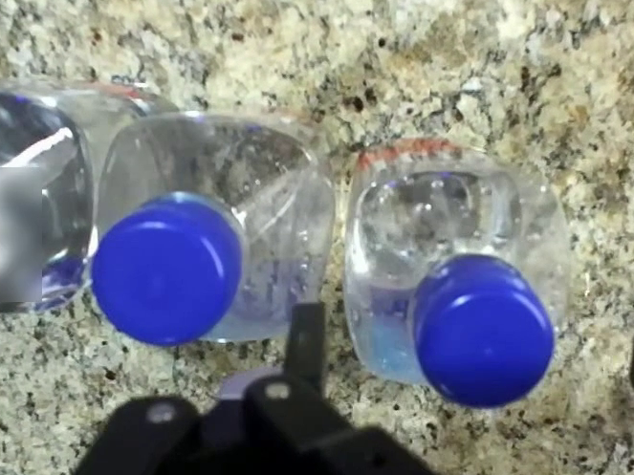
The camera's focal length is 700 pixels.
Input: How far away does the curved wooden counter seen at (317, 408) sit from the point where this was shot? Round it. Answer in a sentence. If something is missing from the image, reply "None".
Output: None
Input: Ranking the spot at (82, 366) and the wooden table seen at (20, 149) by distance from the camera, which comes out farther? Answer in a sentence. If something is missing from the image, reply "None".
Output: None
Input: Is the end bottle seen at (409, 213) less than 100 mm away from where the picture was taken? Answer yes or no. If something is missing from the image, reply "None".
Output: no
Input: Find the granite counter. Give the pixel, then the depth in mm. If something is missing from the image, reply "None".
Output: (602, 52), 304 mm
